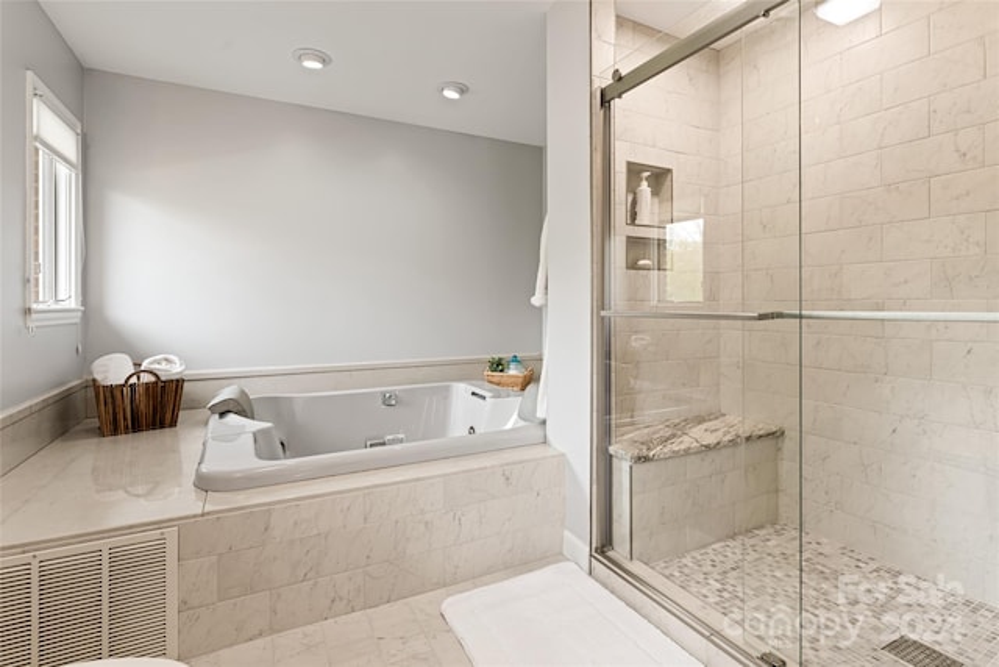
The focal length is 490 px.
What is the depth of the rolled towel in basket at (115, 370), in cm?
235.2
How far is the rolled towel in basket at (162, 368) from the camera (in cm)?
250.6
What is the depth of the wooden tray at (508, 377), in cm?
315.6
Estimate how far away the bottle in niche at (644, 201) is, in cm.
186.8
